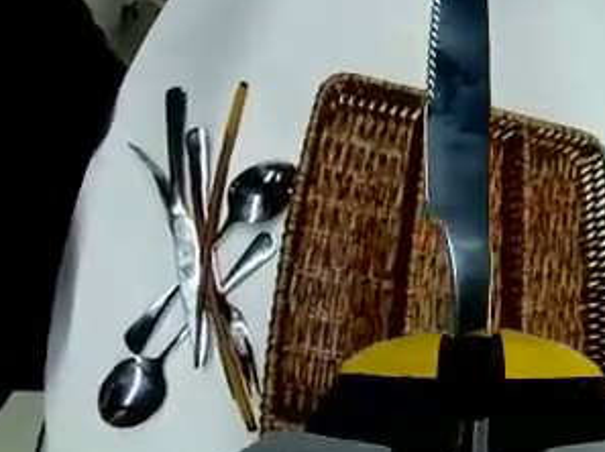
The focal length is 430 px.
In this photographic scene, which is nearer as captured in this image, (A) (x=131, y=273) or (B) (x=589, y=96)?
(A) (x=131, y=273)

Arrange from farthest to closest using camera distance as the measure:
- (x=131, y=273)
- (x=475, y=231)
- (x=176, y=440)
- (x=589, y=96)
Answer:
(x=589, y=96), (x=131, y=273), (x=176, y=440), (x=475, y=231)

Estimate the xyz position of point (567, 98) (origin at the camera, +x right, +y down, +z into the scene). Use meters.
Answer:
(0.274, -0.131, 0.373)

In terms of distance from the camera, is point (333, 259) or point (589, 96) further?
point (589, 96)

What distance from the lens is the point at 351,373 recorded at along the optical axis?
0.10 m

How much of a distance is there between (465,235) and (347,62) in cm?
31.4

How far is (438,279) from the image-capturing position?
319 mm

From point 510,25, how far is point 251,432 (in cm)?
47.7

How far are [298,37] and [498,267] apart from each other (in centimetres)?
27.9

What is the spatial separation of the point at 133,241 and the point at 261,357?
0.14m

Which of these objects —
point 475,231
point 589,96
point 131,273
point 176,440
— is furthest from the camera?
point 589,96

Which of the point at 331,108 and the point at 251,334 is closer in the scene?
the point at 251,334

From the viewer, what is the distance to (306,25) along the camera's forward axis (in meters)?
0.39

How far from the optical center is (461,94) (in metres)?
0.11

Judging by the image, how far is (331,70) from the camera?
37.8cm

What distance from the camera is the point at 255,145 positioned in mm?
358

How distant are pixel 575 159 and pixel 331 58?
0.828 ft

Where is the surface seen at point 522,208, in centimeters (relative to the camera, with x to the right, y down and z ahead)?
(17.7, -1.1, 31.6)

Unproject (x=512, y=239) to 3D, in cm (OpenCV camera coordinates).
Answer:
(16.6, 1.4, 31.6)

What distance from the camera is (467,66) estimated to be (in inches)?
4.15

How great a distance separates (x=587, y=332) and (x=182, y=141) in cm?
37.5

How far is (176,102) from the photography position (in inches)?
14.26

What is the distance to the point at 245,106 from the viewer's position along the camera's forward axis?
0.37 m
